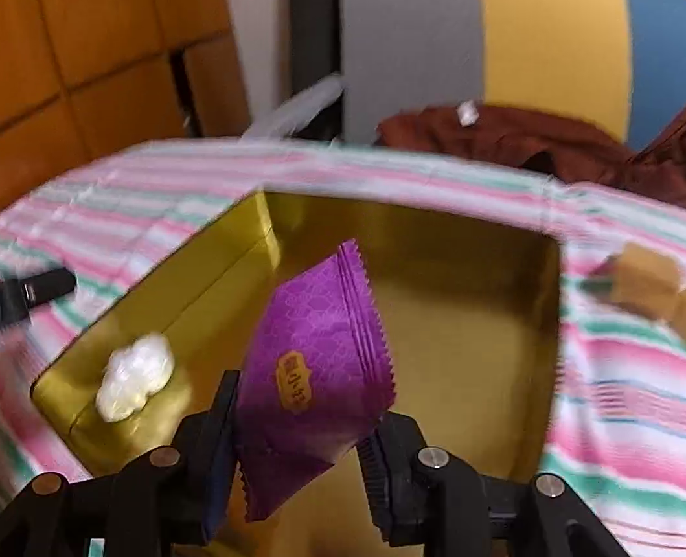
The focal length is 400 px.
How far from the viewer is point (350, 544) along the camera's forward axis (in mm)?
166

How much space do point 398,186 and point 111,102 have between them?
0.832 m

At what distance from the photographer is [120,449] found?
211mm

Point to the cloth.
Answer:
[629, 407]

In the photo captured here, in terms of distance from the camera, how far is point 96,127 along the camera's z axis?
79.9 cm

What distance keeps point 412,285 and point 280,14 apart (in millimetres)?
1264

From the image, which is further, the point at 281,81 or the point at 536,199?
the point at 281,81

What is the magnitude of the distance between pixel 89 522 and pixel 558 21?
1.066 m

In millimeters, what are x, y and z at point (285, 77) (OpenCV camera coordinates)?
(-194, -733, 1304)

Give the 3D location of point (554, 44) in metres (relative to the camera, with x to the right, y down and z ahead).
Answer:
(0.514, -0.537, 0.715)

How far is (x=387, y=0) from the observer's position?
0.826 metres

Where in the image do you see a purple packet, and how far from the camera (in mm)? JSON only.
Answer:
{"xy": [312, 374], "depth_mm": 81}

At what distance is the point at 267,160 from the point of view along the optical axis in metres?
0.530

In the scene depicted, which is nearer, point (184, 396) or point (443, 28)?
point (184, 396)

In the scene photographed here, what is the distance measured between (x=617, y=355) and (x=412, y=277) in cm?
17.6

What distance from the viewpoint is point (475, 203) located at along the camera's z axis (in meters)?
0.396

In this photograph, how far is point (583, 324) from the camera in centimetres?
26.3

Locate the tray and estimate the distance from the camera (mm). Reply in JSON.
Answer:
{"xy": [468, 245], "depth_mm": 302}

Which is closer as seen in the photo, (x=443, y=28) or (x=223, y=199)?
(x=223, y=199)

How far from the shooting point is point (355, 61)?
3.047 ft
